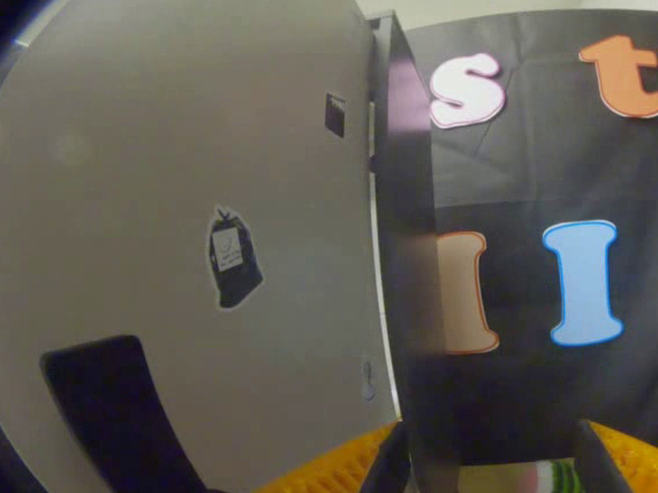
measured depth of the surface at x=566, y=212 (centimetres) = 60.9
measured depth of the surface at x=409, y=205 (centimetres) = 45.0
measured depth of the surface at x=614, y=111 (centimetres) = 54.2
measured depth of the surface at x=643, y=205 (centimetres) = 52.1
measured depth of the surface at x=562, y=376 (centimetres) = 61.4
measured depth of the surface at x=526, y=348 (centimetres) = 65.2
